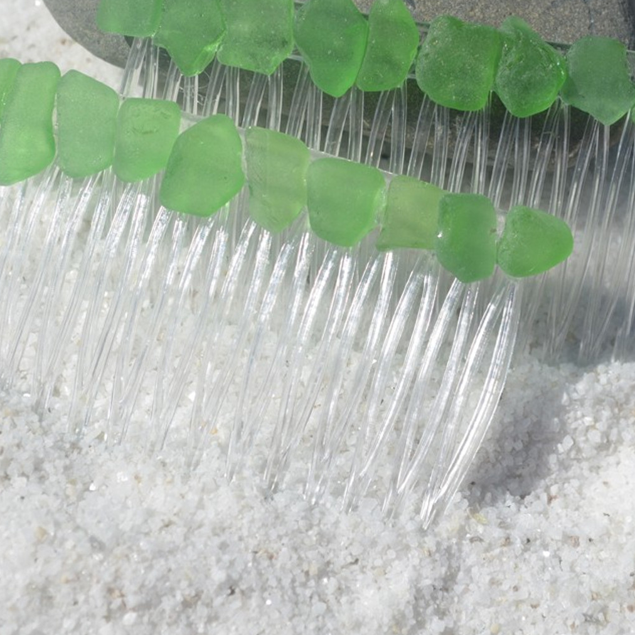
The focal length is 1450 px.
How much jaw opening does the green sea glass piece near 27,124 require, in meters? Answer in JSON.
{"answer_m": 0.007}
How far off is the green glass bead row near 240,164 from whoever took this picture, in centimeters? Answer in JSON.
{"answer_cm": 18.9}
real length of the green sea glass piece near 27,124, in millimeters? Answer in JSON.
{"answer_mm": 16}
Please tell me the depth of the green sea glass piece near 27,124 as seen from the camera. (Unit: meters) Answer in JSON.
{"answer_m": 0.193}
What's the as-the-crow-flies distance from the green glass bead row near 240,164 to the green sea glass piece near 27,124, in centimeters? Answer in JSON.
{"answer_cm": 2.9}
